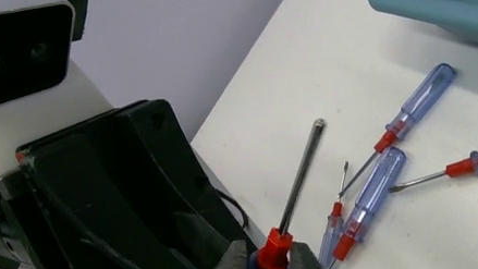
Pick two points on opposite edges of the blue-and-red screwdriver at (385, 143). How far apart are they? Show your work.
Real span ~ 15.2 cm
Edges: (348, 190), (449, 66)
Span in pixels = sqrt((449 - 348)**2 + (190 - 66)**2) = 160 px
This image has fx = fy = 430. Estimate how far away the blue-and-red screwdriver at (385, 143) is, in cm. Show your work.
Distance = focal length * real span / span in pixels = 430 * 15.2 / 160 = 40.9 cm
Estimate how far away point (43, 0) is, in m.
0.144
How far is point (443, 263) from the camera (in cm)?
34.5
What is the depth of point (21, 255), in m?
0.237
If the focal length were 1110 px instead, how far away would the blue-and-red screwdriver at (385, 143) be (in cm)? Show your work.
Distance = focal length * real span / span in pixels = 1110 * 15.2 / 160 = 105.5 cm
